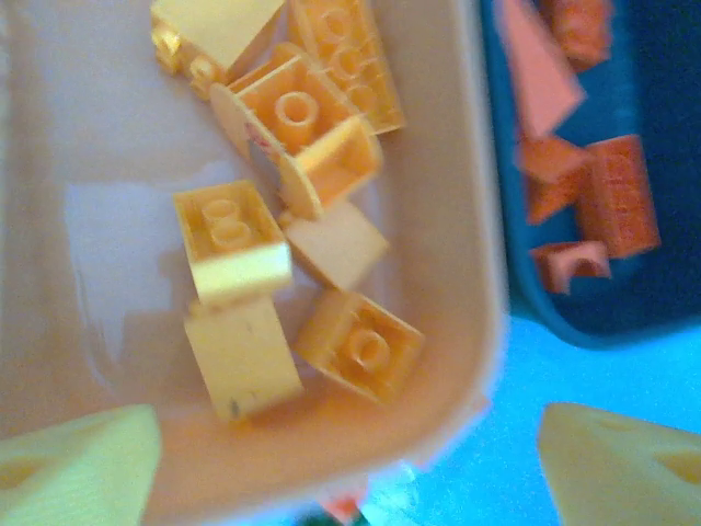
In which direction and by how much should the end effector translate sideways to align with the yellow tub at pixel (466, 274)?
right 4.9 centimeters
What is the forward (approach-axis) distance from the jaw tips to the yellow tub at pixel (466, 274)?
about 8.6 centimeters
